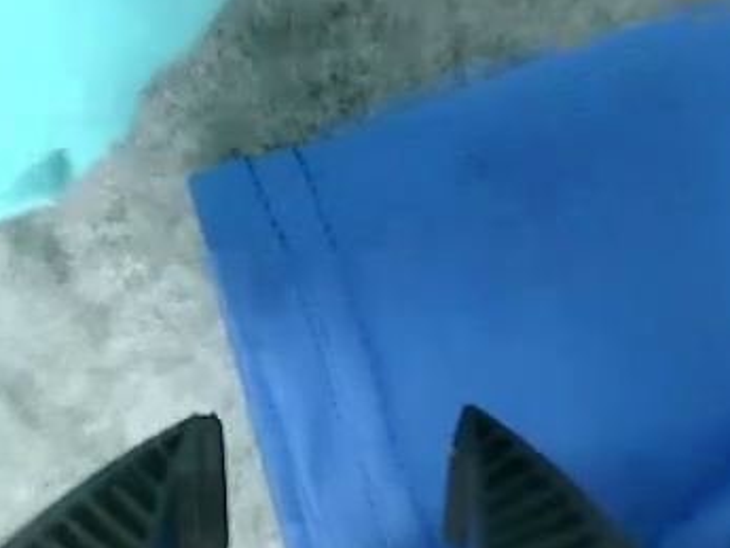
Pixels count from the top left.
**Is the point at (525,140) nearer the camera than the point at (157,477), or is it the reverse?**
The point at (157,477).

**What's the depth to the point at (612,229)?**
15.8cm.

**Report the depth value at the point at (34,384).**
16.5cm.

